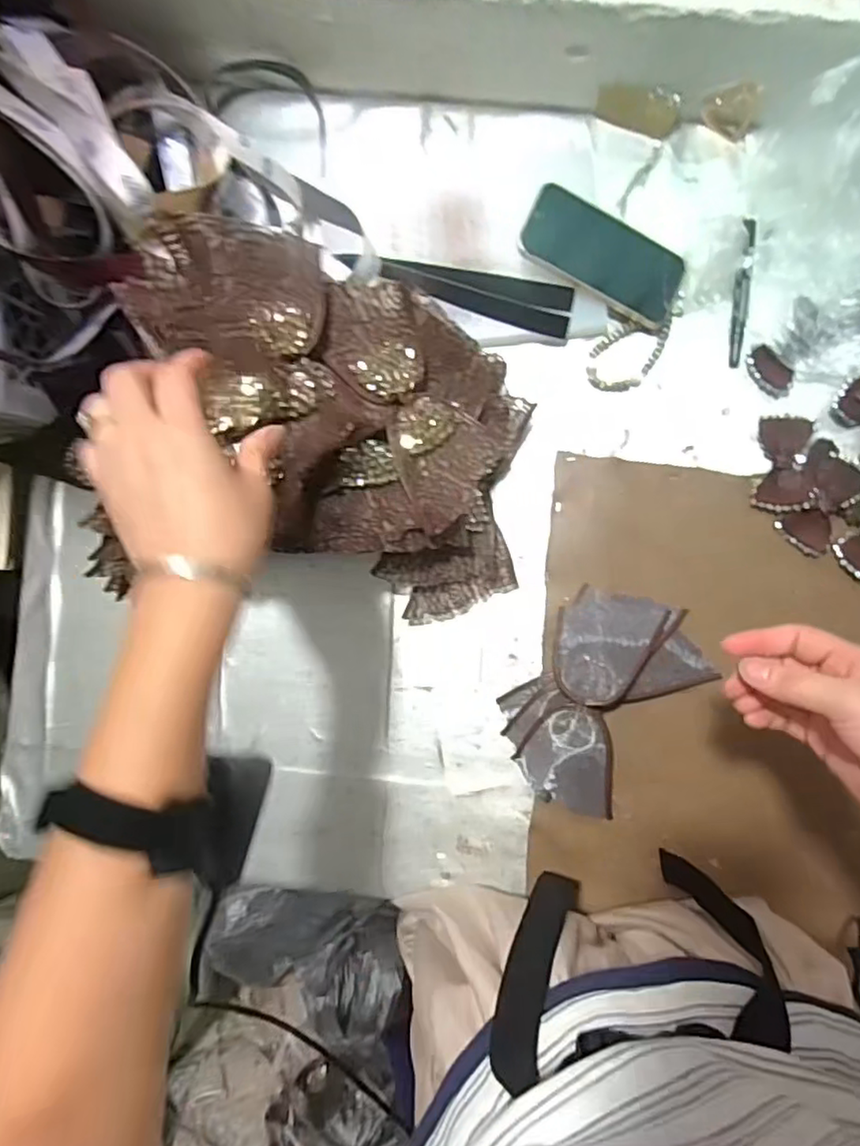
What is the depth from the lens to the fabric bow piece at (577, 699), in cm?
60.4
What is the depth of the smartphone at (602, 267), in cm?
58.9
